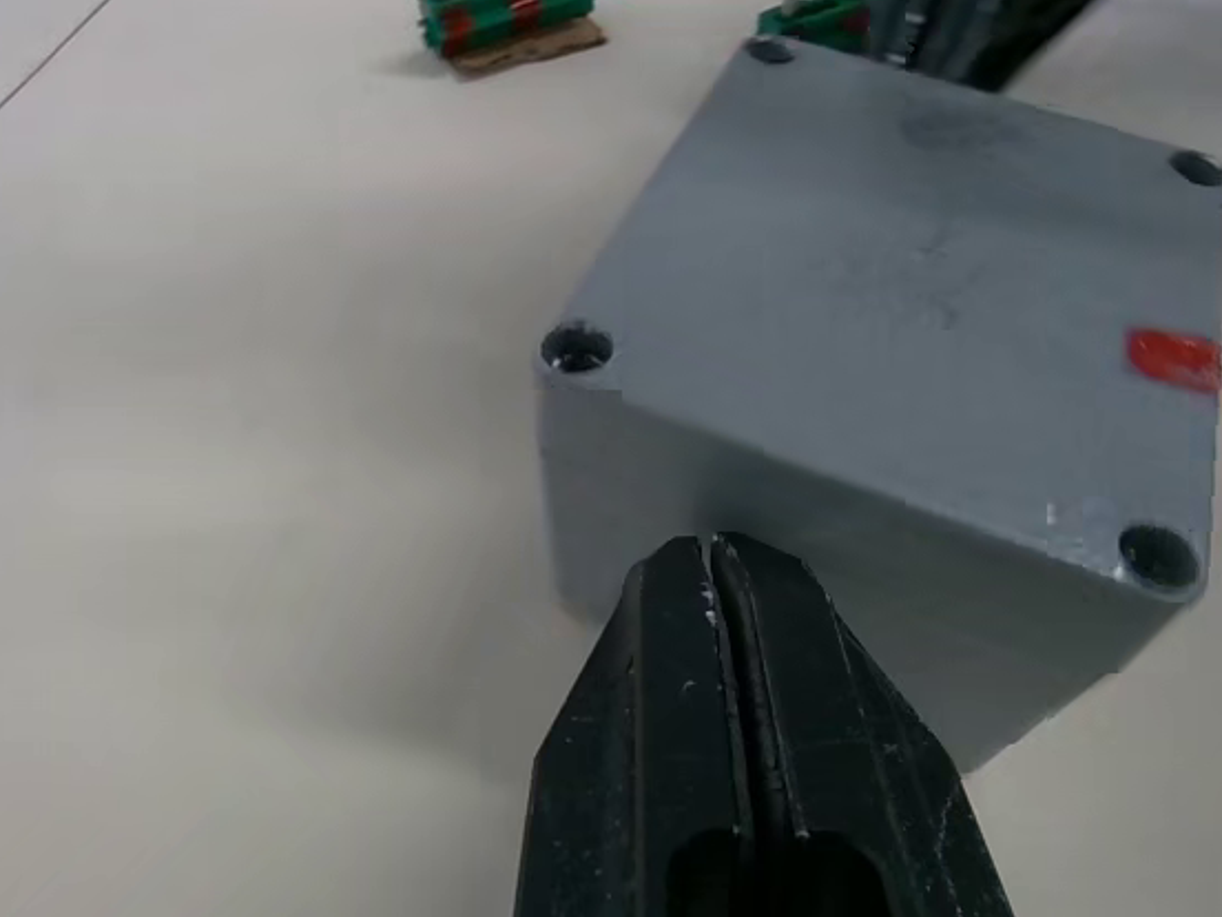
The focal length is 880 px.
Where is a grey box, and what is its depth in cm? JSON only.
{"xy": [866, 302], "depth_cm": 9.7}
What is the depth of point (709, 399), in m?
0.088
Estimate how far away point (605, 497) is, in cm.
10.1
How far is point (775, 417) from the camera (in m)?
0.087
